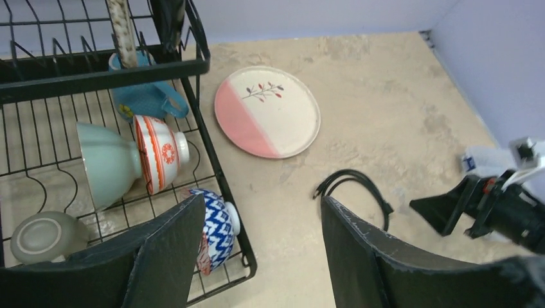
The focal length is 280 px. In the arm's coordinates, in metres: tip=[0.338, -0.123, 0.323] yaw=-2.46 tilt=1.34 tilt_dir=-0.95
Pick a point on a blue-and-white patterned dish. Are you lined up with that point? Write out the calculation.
Blue-and-white patterned dish: pixel (222, 221)
Going straight down, the gripper lands at: (226, 259)
Gap right in the image ≈ -0.011 m
Gap up in the image ≈ 0.039 m
Image right, in the arm's axes = (cos(yaw), sin(yaw)) = (cos(-2.46), sin(-2.46)) = (-0.777, -0.630)
Image up, in the arm's axes = (-sin(yaw), cos(yaw)) = (0.630, -0.777)
Move = gap right * image right + gap up * image up = -0.011 * (-0.777, -0.630) + 0.039 * (0.630, -0.777) = (0.033, -0.023) m
New position = tip + move = (0.338, -0.123) + (0.033, -0.023) = (0.371, -0.146) m
Length of the move = sqrt(0.033^2 + (-0.023)^2) = 0.040 m
Lined up (within 0.02 m)? 0.040 >= 0.02, so no
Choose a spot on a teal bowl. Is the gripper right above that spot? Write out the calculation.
Teal bowl: pixel (110, 154)
Going straight down, the gripper lands at: (226, 259)
Gap right in the image ≈ -0.149 m
Gap up in the image ≈ 0.110 m
Image right, in the arm's axes = (cos(yaw), sin(yaw)) = (cos(-2.46), sin(-2.46)) = (-0.777, -0.630)
Image up, in the arm's axes = (-sin(yaw), cos(yaw)) = (0.630, -0.777)
Move = gap right * image right + gap up * image up = -0.149 * (-0.777, -0.630) + 0.110 * (0.630, -0.777) = (0.185, 0.008) m
New position = tip + move = (0.338, -0.123) + (0.185, 0.008) = (0.523, -0.115) m
Length of the move = sqrt(0.185^2 + 0.008^2) = 0.185 m
Lined up (within 0.02 m)? 0.185 >= 0.02, so no
